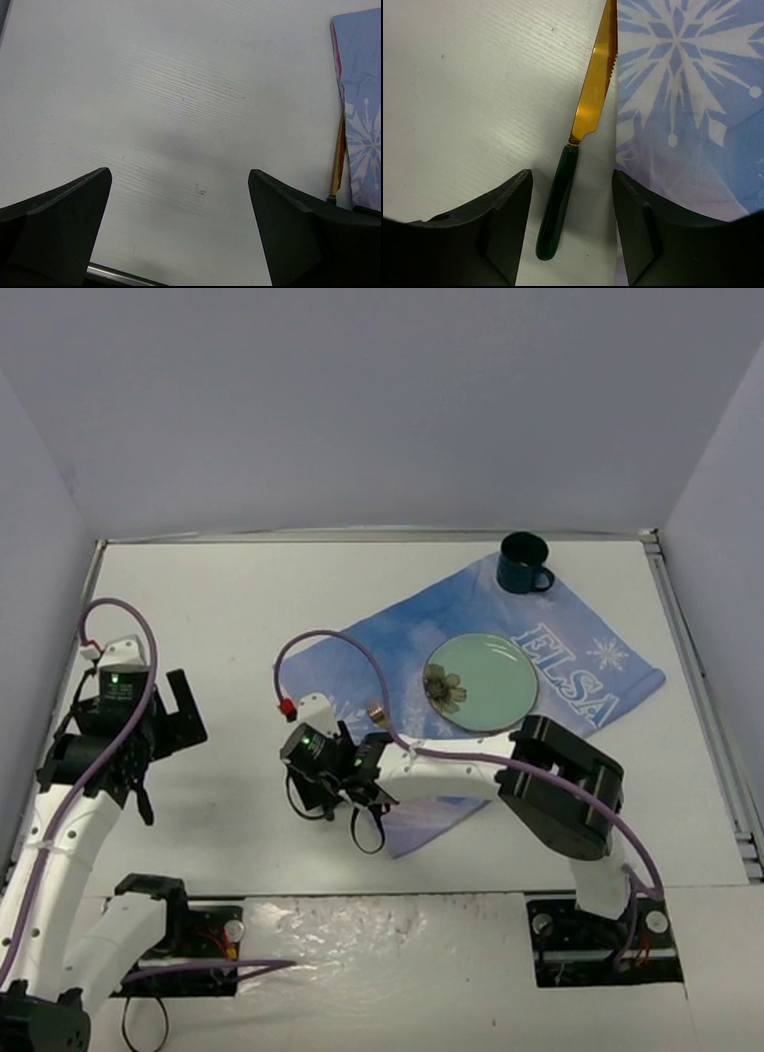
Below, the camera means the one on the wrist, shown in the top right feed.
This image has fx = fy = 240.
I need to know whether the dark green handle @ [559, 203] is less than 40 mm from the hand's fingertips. yes
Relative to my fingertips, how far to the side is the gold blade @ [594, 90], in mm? 13 mm right
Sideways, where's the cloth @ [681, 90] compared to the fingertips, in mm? 64 mm right
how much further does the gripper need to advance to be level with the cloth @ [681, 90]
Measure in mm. 31 mm
